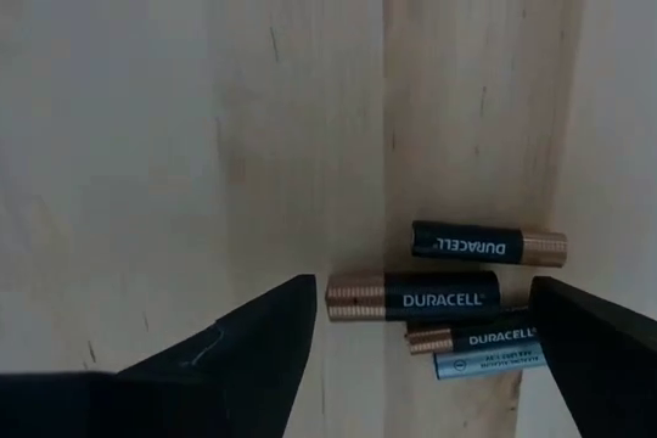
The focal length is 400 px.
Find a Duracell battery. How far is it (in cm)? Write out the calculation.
Position in the image: (443, 241)
Opposite edges: (413, 238), (565, 250)
Apparent size = sqrt((565 - 413)^2 + (250 - 238)^2) = 152 px
Actual size ≈ 4.3 cm
Distance = focal length * actual size / apparent size = 400 * 4.3 / 152 = 11.3 cm
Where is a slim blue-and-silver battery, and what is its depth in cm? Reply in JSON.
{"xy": [483, 363], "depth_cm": 11.5}
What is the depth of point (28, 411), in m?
0.04
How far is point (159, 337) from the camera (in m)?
0.13
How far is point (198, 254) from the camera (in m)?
0.12
